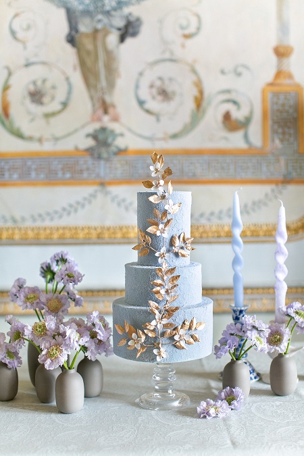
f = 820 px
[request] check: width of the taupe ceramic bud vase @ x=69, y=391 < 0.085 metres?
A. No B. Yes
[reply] B. Yes
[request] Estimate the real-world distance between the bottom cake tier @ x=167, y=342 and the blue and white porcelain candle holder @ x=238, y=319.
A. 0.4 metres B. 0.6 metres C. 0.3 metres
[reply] C. 0.3 metres
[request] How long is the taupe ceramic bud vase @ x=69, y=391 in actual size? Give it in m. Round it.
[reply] 0.1 metres.
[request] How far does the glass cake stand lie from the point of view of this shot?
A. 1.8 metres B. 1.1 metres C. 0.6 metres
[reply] A. 1.8 metres
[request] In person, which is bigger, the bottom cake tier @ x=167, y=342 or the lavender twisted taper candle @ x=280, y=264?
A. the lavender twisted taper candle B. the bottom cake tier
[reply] A. the lavender twisted taper candle
